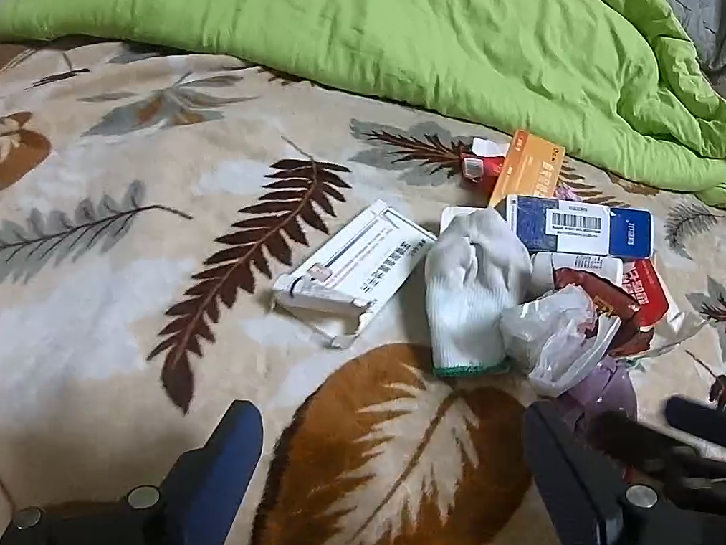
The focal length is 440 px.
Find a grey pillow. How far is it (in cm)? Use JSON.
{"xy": [719, 12], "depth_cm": 62.1}
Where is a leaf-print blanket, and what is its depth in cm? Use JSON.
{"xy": [46, 284], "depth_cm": 18.7}
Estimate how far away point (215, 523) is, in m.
0.078
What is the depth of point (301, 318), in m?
0.230
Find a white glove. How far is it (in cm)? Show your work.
Location: (476, 271)
Opposite edges: (475, 212), (482, 372)
Size in the image = sqrt((482 - 475)^2 + (372 - 212)^2) = 160 px
Actual size: about 8.9 cm
Distance = focal length * actual size / size in the image = 440 * 8.9 / 160 = 24.5 cm
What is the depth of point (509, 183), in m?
0.326
